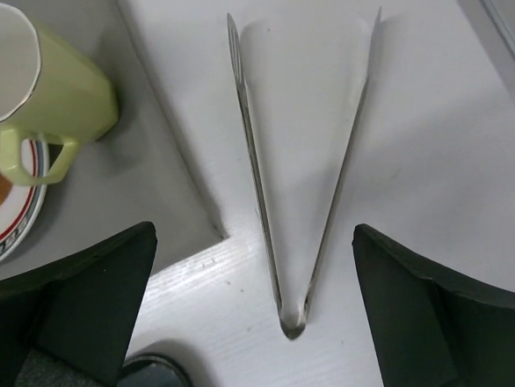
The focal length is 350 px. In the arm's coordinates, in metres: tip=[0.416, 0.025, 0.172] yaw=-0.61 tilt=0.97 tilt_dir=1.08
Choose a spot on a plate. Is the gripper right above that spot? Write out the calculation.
Plate: pixel (5, 229)
Where the gripper would land: (291, 225)
Error right in the image ≈ -0.267 m
Error up in the image ≈ -0.006 m
Image right, in the arm's axes = (cos(yaw), sin(yaw)) = (cos(-0.61), sin(-0.61)) = (0.820, -0.573)
Image up, in the arm's axes = (-sin(yaw), cos(yaw)) = (0.573, 0.820)
Move = error right · image right + error up · image up = -0.267 · (0.820, -0.573) + (-0.006) · (0.573, 0.820) = (-0.222, 0.148) m
New position = tip + move = (0.416, 0.025) + (-0.222, 0.148) = (0.194, 0.173) m
Length of the move = √((-0.222)² + 0.148²) = 0.267 m
Lined up (within 0.02 m)? 0.267 ≥ 0.02, so no
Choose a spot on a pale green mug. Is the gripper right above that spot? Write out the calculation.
Pale green mug: pixel (42, 92)
Where the gripper would land: (291, 225)
Error right in the image ≈ -0.147 m
Error up in the image ≈ 0.085 m
Image right, in the arm's axes = (cos(yaw), sin(yaw)) = (cos(-0.61), sin(-0.61)) = (0.820, -0.573)
Image up, in the arm's axes = (-sin(yaw), cos(yaw)) = (0.573, 0.820)
Move = error right · image right + error up · image up = -0.147 · (0.820, -0.573) + 0.085 · (0.573, 0.820) = (-0.072, 0.154) m
New position = tip + move = (0.416, 0.025) + (-0.072, 0.154) = (0.344, 0.179) m
Length of the move = √((-0.072)² + 0.154²) = 0.170 m
Lined up (within 0.02 m)? 0.170 ≥ 0.02, so no
